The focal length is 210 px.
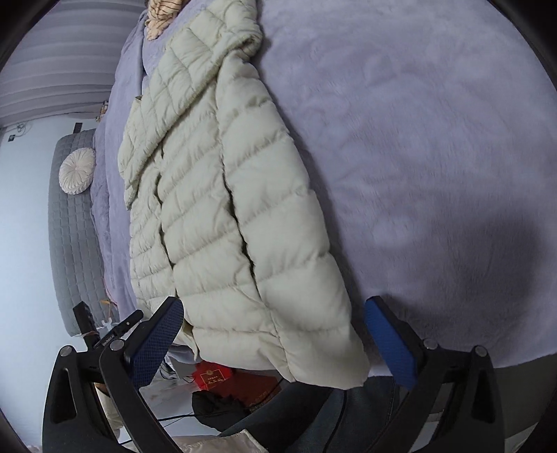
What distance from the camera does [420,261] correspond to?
0.314 ft

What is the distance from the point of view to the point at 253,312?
15.0 cm

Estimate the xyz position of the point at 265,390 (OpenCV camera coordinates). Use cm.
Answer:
(-4.1, 87.1, 100.8)

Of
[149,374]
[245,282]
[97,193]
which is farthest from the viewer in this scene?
[97,193]

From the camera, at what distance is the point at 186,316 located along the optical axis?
0.229 meters

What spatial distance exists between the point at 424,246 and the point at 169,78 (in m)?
0.343

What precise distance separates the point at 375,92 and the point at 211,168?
138 mm

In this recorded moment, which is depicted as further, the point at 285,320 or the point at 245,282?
the point at 245,282

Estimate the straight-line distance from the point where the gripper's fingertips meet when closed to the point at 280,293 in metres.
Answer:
0.005

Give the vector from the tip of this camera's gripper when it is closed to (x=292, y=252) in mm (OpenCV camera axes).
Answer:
(10, -29, -6)

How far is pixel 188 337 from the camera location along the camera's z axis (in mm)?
241

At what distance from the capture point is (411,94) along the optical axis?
8.1cm

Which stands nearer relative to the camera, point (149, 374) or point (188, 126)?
point (149, 374)

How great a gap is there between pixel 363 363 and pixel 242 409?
1114 millimetres

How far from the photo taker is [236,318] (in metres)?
0.163

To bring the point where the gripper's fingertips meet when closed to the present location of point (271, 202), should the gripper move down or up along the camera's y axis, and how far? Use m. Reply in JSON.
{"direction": "up", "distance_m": 0.058}

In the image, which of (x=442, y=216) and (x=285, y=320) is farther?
(x=285, y=320)

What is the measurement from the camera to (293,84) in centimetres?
13.6

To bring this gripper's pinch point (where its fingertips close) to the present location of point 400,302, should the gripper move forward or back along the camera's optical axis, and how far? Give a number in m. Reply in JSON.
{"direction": "back", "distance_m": 0.023}

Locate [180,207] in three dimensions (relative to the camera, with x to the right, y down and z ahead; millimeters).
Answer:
(-97, -33, 211)

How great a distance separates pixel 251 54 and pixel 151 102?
19.6 cm

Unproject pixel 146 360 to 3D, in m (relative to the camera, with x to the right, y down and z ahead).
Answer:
(-0.051, 0.049, 0.065)

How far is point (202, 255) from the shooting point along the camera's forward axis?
0.613 ft

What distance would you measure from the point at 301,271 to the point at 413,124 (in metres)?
0.105

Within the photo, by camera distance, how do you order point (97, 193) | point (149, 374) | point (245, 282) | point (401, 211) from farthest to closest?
point (97, 193) > point (245, 282) > point (401, 211) > point (149, 374)

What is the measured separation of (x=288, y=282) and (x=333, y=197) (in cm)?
5.9

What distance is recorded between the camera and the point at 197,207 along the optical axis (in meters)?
0.186
